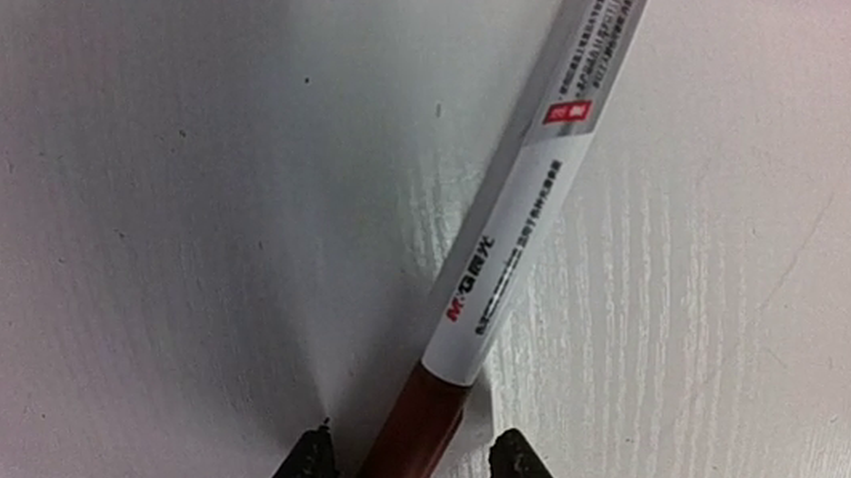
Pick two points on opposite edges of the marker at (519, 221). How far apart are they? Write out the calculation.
Real span ≈ 1.1 cm
Edges: (492, 208), (546, 234)
Span in the image = sqrt((546 - 492)^2 + (234 - 208)^2) = 60 px
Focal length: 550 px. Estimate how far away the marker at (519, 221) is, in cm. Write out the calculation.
Depth = focal length * real span / span in the image = 550 * 1.1 / 60 = 10.1 cm
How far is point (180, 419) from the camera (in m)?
0.092
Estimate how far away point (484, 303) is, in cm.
9.6
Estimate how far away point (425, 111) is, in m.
0.093
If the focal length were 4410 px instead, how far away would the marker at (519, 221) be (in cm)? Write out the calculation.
Depth = focal length * real span / span in the image = 4410 * 1.1 / 60 = 80.8 cm
